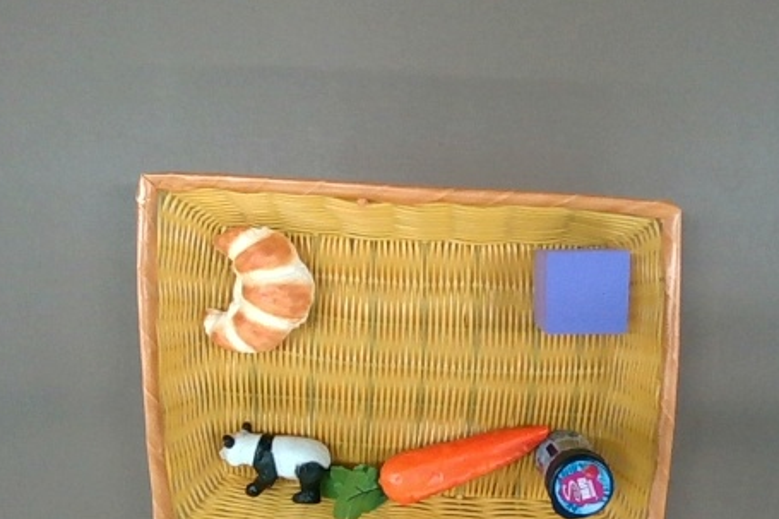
Suppose the carrot @ column 428, row 470 got nudged directly toward the cube @ column 581, row 285. Would it move to the right or left in the image?
right
Should the camera swing right or left to bring the cube @ column 581, row 285 toward the centre of the view?
right
Suppose the small bottle @ column 577, row 473 and the tray @ column 422, row 348 traded containers that were each made to measure. Which would end up with spare room, the small bottle @ column 577, row 473 or the tray @ column 422, row 348?
the small bottle
If both were moved onto an empty tray, which would take up more of its surface, the small bottle @ column 577, row 473 or the tray @ column 422, row 348?
the tray
A graduated filter darkens the photo progressively toward its bottom edge. Which of the cube @ column 581, row 285 or the toy panda @ column 276, row 456 gets darkened more?
the toy panda
If the photo is cropped starting at the upper edge, would the cube @ column 581, row 285 be removed before the small bottle @ column 577, row 473?
yes
